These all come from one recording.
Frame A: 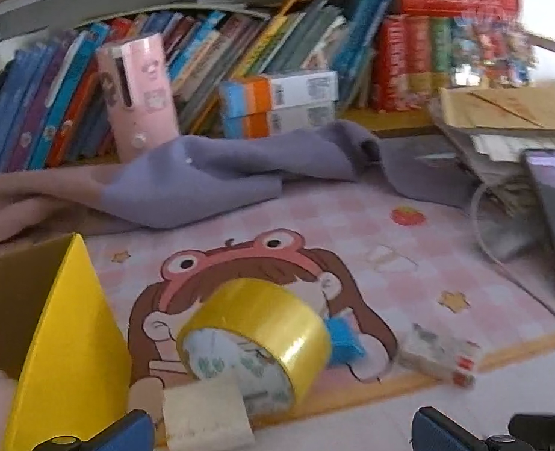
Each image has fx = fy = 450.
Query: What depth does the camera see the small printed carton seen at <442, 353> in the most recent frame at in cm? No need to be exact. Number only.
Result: 28
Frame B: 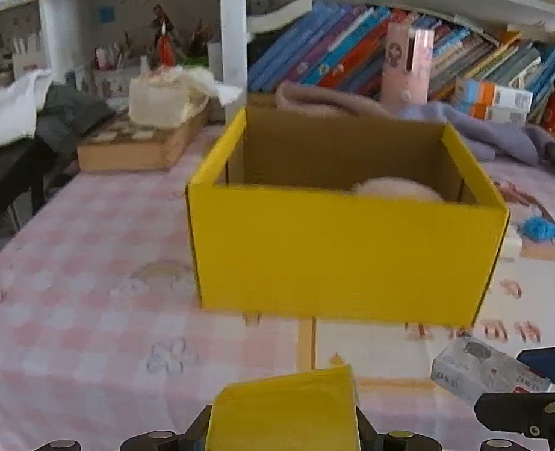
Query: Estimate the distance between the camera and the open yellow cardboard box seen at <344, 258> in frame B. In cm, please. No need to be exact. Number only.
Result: 33
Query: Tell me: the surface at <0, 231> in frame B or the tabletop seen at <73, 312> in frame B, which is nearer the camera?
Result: tabletop seen at <73, 312> in frame B
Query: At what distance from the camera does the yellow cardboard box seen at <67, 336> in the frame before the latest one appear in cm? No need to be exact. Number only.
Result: 21
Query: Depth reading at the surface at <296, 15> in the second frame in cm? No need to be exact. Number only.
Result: 73
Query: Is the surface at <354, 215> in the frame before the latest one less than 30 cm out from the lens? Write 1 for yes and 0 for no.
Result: 0
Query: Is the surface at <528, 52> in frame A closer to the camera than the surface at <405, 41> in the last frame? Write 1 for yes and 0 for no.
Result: 1
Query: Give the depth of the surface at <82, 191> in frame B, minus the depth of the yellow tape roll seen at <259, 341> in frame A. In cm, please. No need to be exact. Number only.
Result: 36
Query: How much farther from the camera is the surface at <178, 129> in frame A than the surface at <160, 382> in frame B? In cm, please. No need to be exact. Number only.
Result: 25
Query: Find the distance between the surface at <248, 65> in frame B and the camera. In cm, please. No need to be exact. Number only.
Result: 83
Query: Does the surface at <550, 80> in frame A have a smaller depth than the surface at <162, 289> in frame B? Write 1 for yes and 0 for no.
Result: 0
